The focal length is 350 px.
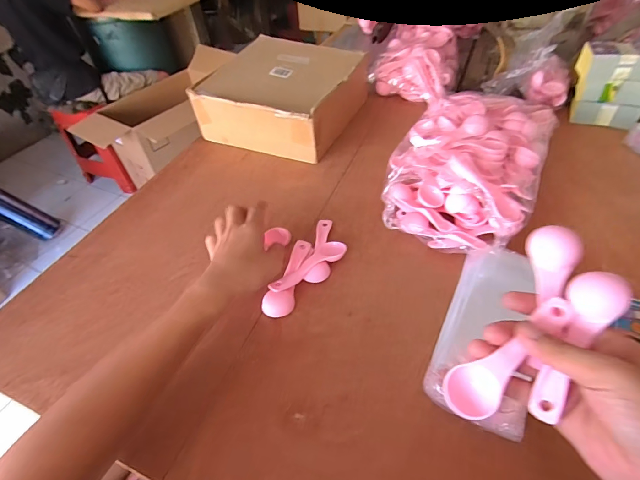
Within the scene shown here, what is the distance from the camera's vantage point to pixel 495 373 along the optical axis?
25.5 cm

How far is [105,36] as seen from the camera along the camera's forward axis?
2264 millimetres

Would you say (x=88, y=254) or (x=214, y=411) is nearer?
(x=214, y=411)

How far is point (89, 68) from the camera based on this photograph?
7.353ft

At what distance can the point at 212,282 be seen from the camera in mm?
357

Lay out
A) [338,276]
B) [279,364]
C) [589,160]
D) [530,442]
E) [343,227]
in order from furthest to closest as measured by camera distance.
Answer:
[589,160] > [343,227] > [338,276] > [279,364] > [530,442]

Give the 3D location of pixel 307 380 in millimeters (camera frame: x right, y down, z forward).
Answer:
(-13, 147, 364)

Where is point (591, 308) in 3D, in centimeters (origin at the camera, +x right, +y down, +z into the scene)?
(19.6, 5.0, 25.2)

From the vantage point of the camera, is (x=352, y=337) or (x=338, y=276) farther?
(x=338, y=276)

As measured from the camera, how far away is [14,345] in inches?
16.61

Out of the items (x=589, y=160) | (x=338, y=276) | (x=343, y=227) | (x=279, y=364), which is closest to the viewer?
(x=279, y=364)

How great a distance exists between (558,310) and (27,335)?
569 millimetres

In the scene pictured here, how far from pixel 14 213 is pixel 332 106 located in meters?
2.340

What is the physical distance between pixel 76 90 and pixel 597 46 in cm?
264.4

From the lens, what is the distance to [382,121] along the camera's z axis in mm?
723

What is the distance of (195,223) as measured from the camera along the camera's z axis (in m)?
0.547

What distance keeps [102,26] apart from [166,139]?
3.228 feet

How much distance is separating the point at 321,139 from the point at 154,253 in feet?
1.103

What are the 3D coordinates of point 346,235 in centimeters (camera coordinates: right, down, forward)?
(3.8, -0.7, 50.1)

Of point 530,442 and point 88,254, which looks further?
point 88,254

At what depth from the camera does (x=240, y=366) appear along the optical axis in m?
0.379

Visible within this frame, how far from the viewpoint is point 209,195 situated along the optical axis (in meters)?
0.599

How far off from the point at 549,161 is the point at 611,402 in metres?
0.493
